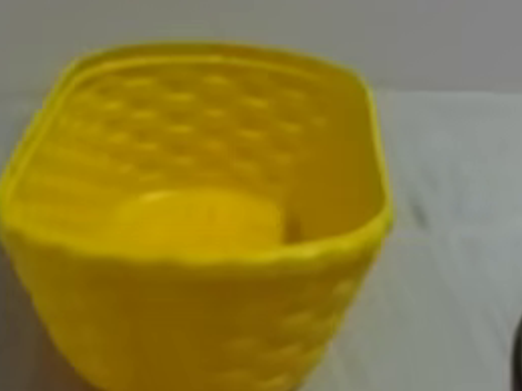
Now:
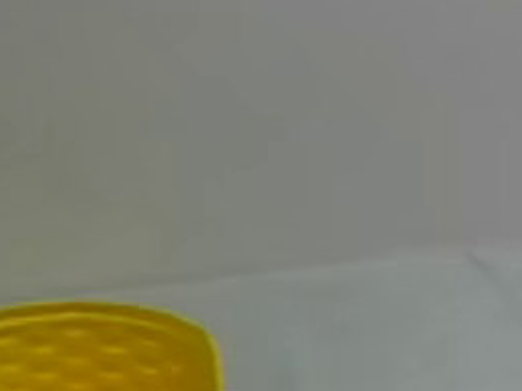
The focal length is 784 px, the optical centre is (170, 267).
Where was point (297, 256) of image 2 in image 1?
[437, 78]
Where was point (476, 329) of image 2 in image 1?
out of view
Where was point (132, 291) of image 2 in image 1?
hidden
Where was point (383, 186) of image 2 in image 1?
out of view
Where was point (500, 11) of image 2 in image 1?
out of view
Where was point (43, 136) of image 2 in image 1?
out of view
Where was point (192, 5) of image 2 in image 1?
out of view
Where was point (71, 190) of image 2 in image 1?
out of view
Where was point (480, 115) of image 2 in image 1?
out of view
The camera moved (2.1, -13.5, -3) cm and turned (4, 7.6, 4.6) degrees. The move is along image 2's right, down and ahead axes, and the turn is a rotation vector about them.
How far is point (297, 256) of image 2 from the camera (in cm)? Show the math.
In image 1: (437, 78)
Lens distortion: too large to triangulate
Depth by eye ≈ 76.3 cm
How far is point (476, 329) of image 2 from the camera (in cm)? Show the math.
In image 1: out of view, so can't triangulate
Depth by eye ≈ 68.7 cm
